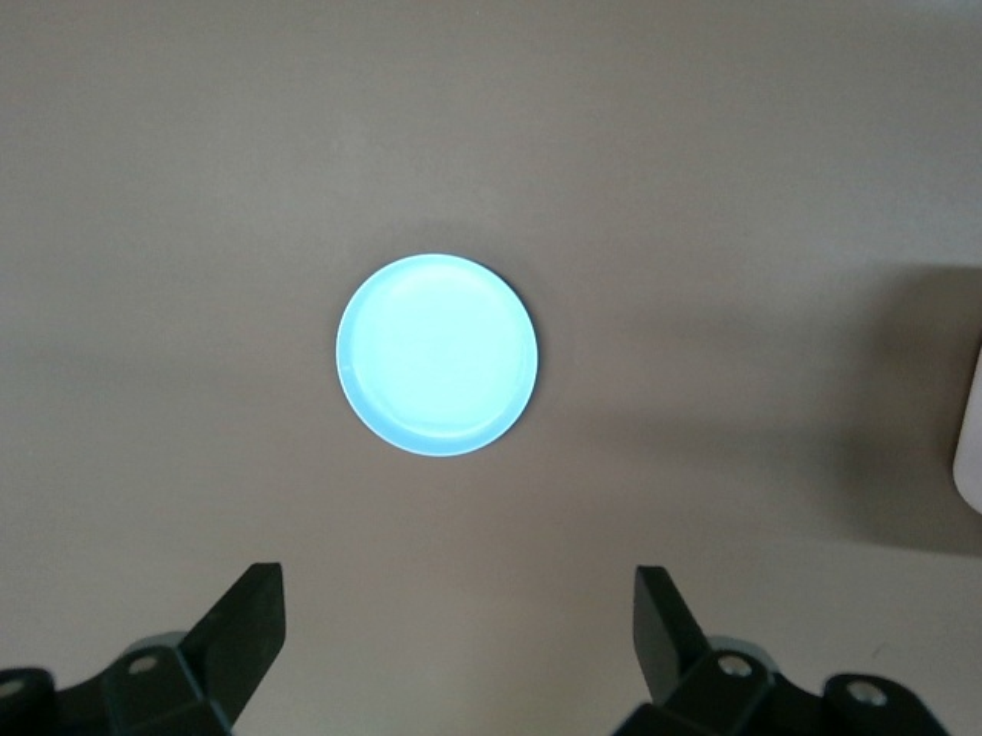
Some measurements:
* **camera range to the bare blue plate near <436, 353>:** 55cm.
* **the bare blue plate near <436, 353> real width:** 19cm.
